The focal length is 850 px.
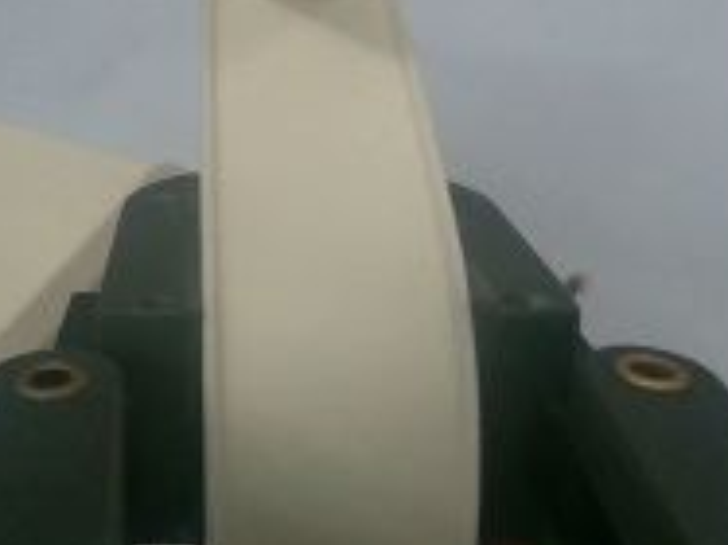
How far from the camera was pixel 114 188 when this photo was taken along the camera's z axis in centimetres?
27.2

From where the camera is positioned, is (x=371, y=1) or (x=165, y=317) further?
(x=371, y=1)

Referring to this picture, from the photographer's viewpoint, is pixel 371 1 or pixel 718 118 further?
pixel 718 118

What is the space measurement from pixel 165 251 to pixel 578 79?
209 mm

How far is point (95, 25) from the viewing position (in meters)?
0.347

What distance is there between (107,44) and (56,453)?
304 millimetres

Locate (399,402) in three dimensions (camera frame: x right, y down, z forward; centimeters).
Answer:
(0.3, 1.1, 7.3)

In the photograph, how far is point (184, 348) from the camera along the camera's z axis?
0.252 ft

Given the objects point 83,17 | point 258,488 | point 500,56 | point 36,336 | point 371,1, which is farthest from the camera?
point 83,17

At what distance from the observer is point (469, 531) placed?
0.074m

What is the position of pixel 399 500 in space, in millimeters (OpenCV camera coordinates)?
(3, 19, 73)

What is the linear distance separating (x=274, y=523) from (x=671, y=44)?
24.2 cm

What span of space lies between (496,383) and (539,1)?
9.68 inches

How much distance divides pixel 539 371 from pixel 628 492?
1.8cm

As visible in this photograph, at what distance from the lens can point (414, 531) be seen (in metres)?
0.074

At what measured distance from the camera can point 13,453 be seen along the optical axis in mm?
62

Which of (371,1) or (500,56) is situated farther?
(500,56)

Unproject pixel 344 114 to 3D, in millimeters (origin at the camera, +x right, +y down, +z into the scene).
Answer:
(-2, -16, 88)

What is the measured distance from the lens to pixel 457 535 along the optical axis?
74 mm

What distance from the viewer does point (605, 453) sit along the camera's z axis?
2.78 inches

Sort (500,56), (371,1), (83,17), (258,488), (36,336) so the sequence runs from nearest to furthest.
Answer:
(258,488) < (371,1) < (36,336) < (500,56) < (83,17)

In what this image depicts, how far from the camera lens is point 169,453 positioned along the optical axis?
7.8cm

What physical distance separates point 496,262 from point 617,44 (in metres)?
0.212
